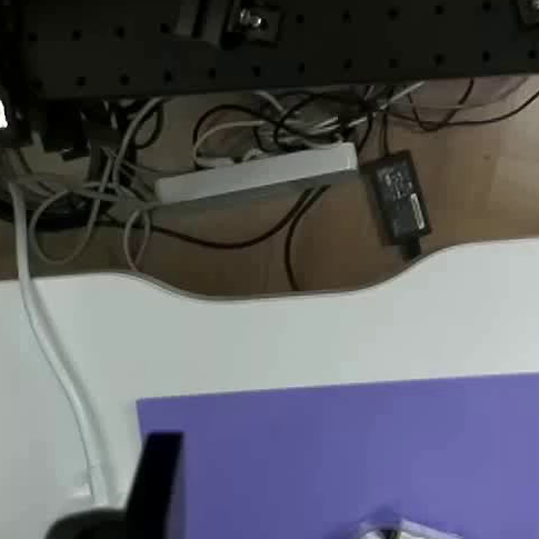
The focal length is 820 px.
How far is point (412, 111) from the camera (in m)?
1.29
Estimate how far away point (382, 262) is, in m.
1.35
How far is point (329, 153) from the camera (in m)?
1.23
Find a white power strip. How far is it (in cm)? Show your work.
Pixel: (322, 166)
Opposite edges: (158, 198), (357, 159)
Size in pixels = √((357 − 158)² + (198 − 159)²) = 203 px
Physical size ≈ 30.8 cm
Distance = focal length × physical size / size in pixels = 820 × 30.8 / 203 = 124.4 cm
